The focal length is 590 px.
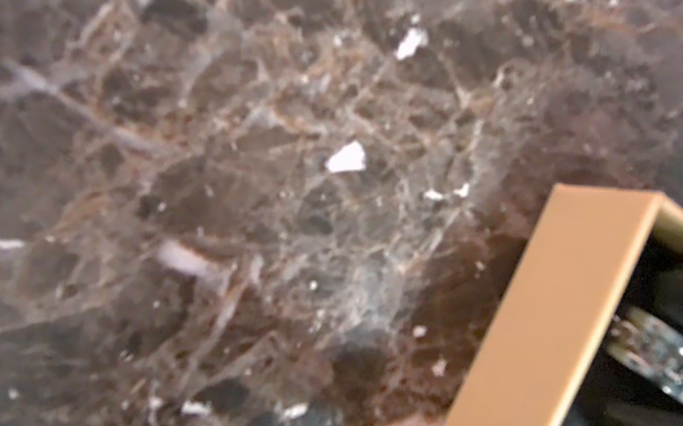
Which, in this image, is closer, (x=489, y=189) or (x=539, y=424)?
(x=539, y=424)

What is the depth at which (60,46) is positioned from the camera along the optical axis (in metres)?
0.085

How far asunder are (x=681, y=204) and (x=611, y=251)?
0.037 m

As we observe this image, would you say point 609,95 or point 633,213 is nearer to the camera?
point 633,213

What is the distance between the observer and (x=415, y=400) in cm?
10.3

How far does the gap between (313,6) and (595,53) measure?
5.1cm

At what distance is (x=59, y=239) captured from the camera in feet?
0.286

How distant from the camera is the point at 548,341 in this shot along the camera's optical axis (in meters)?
0.088

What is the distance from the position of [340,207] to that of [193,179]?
2.3cm

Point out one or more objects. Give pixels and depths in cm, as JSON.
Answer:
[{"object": "box", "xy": [528, 390], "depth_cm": 8.7}]

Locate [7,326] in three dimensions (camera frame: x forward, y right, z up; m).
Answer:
(0.087, -0.047, -0.015)

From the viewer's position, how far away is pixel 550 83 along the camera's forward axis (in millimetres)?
102

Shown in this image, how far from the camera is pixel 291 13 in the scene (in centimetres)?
9.1

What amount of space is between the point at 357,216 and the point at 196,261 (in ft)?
0.086

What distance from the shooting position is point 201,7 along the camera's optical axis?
88mm

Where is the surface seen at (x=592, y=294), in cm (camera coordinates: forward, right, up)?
(8.4, 3.6, -1.1)

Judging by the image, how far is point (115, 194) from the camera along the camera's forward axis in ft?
0.290
